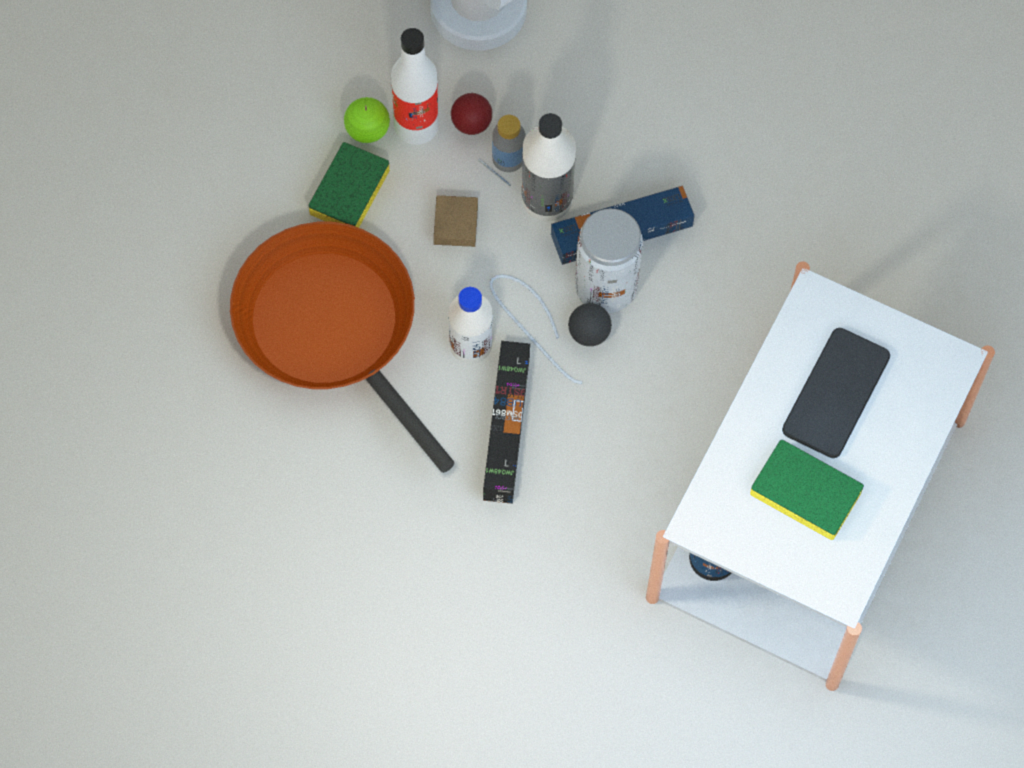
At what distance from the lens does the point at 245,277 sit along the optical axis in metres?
3.58

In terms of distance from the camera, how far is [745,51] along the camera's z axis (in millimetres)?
3766

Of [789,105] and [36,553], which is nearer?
[36,553]

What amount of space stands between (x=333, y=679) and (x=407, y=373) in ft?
1.39

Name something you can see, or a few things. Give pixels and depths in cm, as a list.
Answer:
- bottle (414, 91): 357.4 cm
- box (506, 422): 349.8 cm

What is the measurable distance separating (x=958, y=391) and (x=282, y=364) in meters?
0.87

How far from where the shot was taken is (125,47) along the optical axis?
375.9cm

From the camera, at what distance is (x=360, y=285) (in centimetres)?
361.6

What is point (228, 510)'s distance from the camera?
349.5 cm

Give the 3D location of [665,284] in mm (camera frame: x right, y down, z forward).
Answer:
(203, -131, 3626)

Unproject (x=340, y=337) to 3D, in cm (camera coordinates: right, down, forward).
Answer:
(-22.4, -6.1, 358.7)

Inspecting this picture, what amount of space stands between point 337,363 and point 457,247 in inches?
9.06

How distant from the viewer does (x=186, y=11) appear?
378.2 centimetres

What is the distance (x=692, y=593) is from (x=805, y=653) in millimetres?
159

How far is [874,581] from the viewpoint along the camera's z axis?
3229mm

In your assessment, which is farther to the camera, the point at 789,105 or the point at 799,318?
the point at 789,105

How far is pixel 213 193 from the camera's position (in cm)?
367.2
